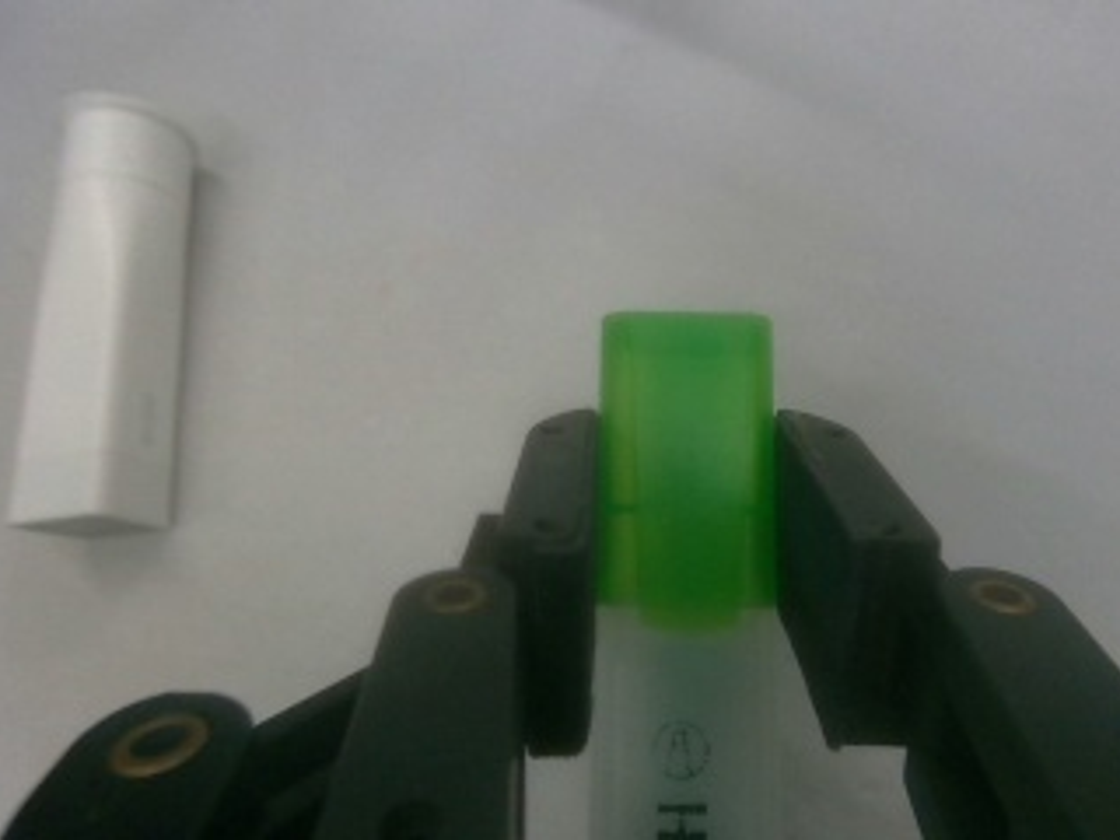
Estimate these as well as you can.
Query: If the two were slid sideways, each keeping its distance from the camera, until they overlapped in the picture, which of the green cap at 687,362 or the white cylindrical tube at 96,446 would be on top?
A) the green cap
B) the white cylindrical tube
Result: A
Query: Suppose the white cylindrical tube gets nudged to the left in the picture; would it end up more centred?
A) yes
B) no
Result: B
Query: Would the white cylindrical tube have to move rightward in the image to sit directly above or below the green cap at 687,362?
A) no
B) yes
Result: B
